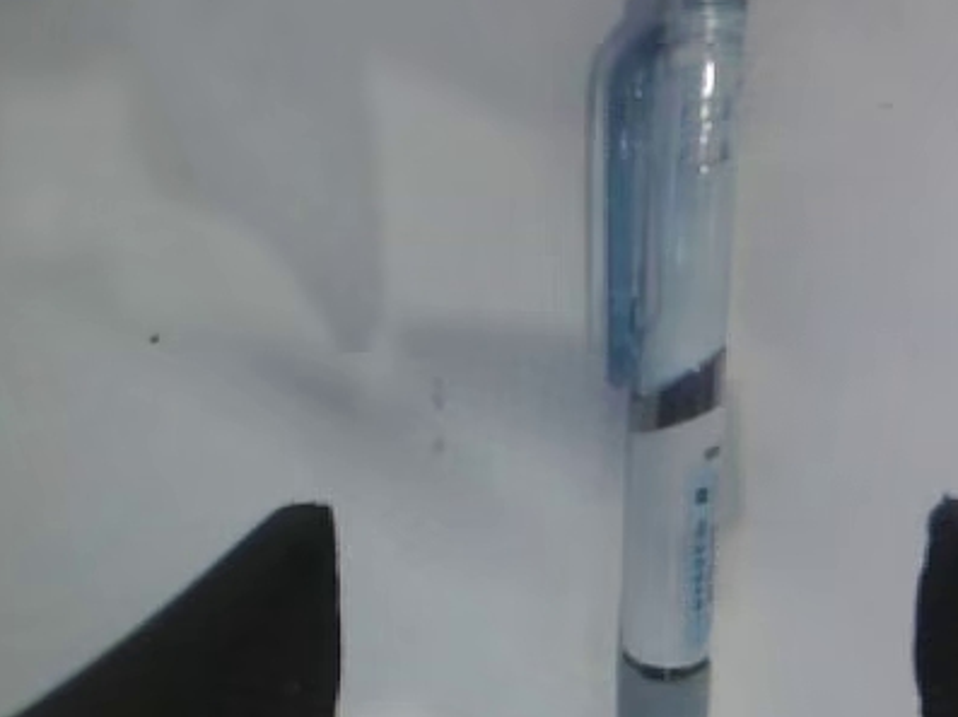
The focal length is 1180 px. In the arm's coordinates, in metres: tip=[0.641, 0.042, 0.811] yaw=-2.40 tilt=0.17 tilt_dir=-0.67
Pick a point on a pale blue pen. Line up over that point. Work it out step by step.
Pale blue pen: pixel (674, 389)
Where the gripper would land: (630, 491)
Offset right in the picture ≈ 0.006 m
Offset up in the picture ≈ 0.014 m
Picture right, in the arm's axes = (cos(yaw), sin(yaw)) = (cos(-2.40), sin(-2.40)) = (-0.737, -0.675)
Picture up, in the arm's axes = (-sin(yaw), cos(yaw)) = (0.675, -0.737)
Move = offset right × picture right + offset up × picture up = 0.006 × (-0.737, -0.675) + 0.014 × (0.675, -0.737) = (0.005, -0.014) m
Goal = tip + move = (0.641, 0.042) + (0.005, -0.014) = (0.646, 0.028) m
Distance to move = √(0.005² + (-0.014)²) = 0.015 m
Lined up already (within 0.02 m)? 0.015 < 0.02, so yes
